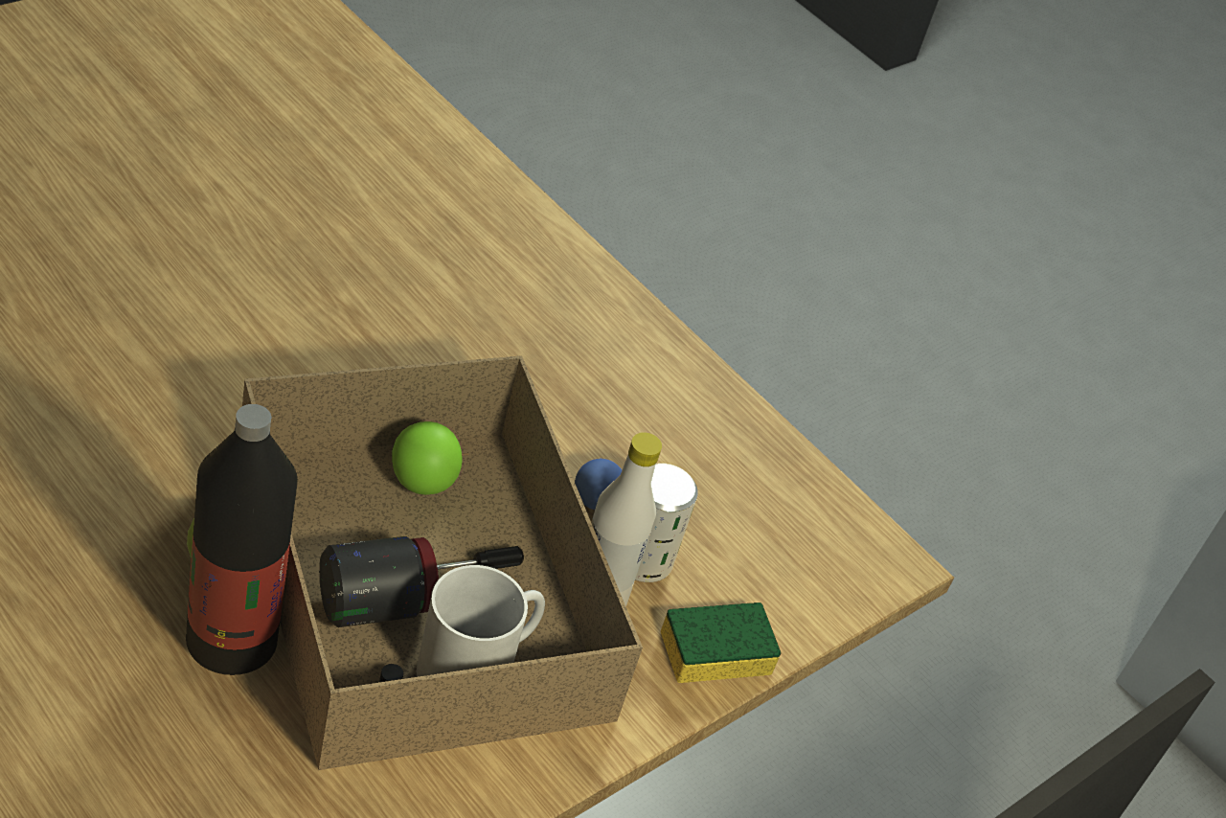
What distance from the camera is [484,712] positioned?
1.745 meters

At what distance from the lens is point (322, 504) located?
195.4 centimetres

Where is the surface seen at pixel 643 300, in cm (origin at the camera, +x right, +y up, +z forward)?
(3.7, 13.5, 230.0)

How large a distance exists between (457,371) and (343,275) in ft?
1.006

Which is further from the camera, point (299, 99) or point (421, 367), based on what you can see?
point (299, 99)

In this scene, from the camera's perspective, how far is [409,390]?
198.2 centimetres

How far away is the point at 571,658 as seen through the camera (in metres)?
1.727

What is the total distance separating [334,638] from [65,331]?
20.06 inches

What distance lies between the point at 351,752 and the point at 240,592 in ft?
0.597

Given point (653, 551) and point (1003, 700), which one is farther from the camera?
point (1003, 700)

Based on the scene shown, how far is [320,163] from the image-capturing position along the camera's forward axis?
2.362 meters

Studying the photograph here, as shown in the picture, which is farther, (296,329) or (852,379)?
(852,379)

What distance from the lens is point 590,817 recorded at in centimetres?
268.2

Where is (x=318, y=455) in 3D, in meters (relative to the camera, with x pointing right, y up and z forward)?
(-0.318, -0.050, 2.002)

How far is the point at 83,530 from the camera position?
6.132ft

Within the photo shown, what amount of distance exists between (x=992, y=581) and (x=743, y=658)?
1.405 meters

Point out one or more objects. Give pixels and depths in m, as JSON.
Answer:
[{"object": "screwdriver", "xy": [492, 558], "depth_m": 1.922}, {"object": "sponge", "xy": [719, 642], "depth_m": 1.886}]

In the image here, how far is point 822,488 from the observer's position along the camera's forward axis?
83.80 inches
